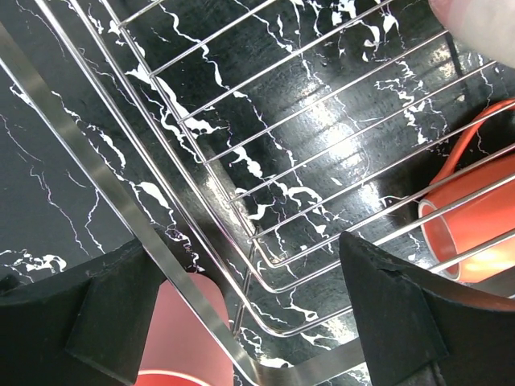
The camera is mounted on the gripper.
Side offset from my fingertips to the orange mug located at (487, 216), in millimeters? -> 134 millimeters to the right
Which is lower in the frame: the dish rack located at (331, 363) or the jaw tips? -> the dish rack located at (331, 363)
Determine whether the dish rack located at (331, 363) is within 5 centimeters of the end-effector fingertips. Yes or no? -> no
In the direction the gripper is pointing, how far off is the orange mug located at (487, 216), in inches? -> approximately 1.0 inches
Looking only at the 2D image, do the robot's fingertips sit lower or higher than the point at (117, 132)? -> lower
